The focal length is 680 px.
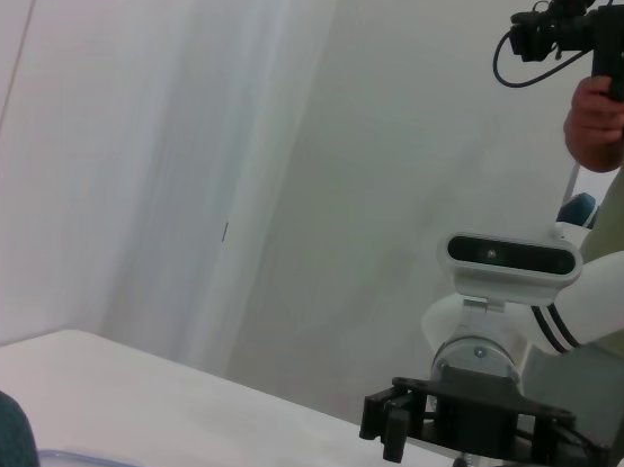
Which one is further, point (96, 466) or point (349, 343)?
point (349, 343)

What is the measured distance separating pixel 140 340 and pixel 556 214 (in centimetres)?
107.1

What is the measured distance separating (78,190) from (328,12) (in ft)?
3.261

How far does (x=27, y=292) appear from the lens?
76.6cm

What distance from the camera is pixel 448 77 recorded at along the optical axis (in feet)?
5.560

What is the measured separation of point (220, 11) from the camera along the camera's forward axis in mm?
1019

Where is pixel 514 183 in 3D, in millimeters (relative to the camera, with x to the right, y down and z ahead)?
(500, -123, 1696)

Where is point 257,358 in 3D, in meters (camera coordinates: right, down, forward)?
(-0.140, 0.320, 1.756)

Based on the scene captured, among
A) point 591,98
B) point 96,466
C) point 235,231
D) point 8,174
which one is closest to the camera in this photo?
point 96,466

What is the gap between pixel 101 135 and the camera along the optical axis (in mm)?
808

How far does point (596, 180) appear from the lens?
6.339 ft

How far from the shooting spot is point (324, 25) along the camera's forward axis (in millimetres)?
1630

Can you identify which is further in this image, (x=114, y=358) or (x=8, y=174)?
(x=114, y=358)

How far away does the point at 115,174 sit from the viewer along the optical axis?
0.870 meters

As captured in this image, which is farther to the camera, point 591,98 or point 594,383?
point 594,383

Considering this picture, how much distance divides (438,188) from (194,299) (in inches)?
27.72

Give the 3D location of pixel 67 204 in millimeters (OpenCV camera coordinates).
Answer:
(-276, -33, 783)

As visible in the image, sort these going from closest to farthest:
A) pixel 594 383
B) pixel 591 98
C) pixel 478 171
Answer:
pixel 591 98 → pixel 594 383 → pixel 478 171

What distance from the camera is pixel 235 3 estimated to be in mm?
1072

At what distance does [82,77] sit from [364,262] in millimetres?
1085

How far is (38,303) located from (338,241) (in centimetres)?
101.0

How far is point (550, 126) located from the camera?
168.2 centimetres

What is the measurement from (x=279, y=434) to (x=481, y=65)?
1.220 m
